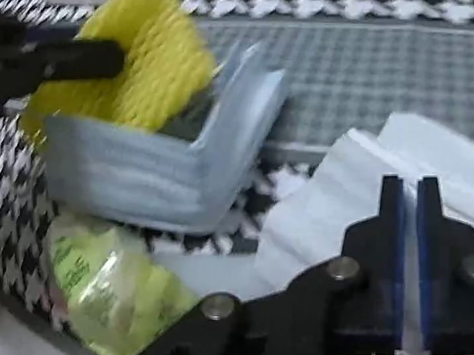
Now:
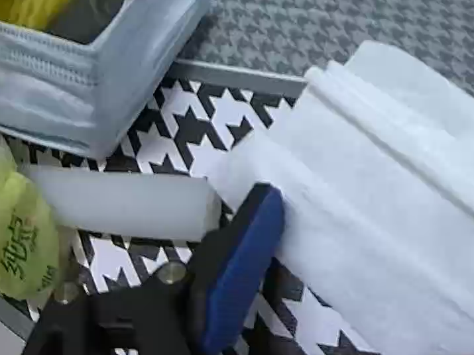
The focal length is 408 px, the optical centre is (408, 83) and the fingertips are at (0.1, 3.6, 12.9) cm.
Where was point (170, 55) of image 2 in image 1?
[260, 141]
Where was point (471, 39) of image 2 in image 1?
out of view
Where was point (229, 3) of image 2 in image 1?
[312, 86]
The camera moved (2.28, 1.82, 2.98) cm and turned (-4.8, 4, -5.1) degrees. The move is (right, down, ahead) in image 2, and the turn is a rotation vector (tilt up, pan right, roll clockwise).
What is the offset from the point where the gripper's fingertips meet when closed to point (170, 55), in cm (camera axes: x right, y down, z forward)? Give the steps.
In image 1: (260, 141)
Lens distortion: too large to triangulate
Depth: about 14.2 cm
Right of the camera: about -9.5 cm
Down from the camera: about -1.1 cm
Offset = (right, down, depth) - fingertips = (-9.5, -1.1, 14.2) - (0.1, 3.6, 12.9) = (-9.6, -4.7, 1.3) cm
Between the fingers? no
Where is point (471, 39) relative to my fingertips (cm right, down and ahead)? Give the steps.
In image 1: out of view, so can't triangulate
Depth: about 19.0 cm
Right of the camera = (x - centre x) * depth / focal length = (471 - 408) * 19.0 / 408 = 2.9 cm
Down from the camera = (y - centre y) * depth / focal length = (39 - 83) * 19.0 / 408 = -2.0 cm
Offset = (right, down, depth) - fingertips = (2.9, -2.0, 19.0) - (0.1, 3.6, 12.9) = (2.8, -5.6, 6.1) cm
Between the fingers? no
